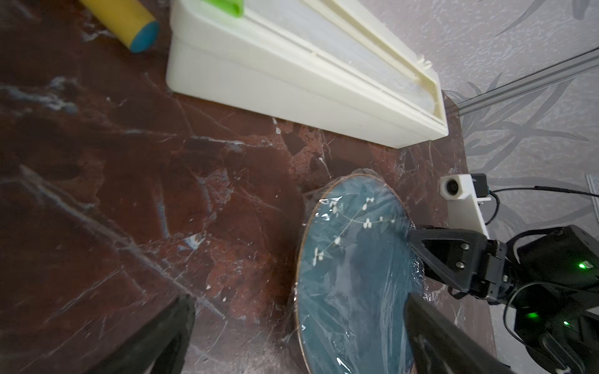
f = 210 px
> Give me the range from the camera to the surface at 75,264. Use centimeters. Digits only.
11.3
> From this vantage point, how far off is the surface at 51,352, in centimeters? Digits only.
10.4
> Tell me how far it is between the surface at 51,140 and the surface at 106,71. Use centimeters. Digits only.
5.1
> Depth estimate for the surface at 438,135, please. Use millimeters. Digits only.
295
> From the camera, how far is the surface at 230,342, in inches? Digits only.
6.1
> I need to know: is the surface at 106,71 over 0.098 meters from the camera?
yes
